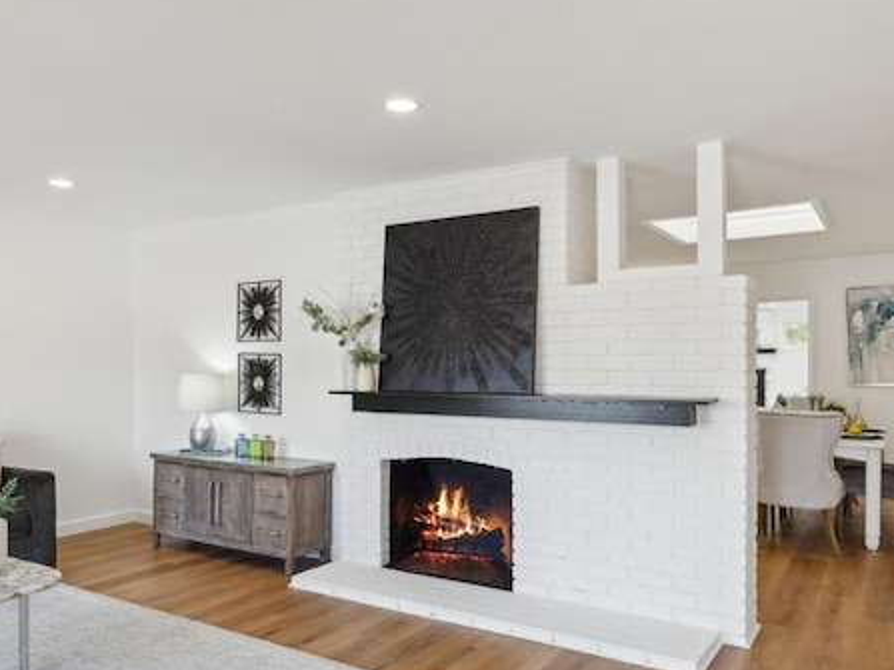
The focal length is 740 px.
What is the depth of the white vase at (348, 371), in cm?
460.5
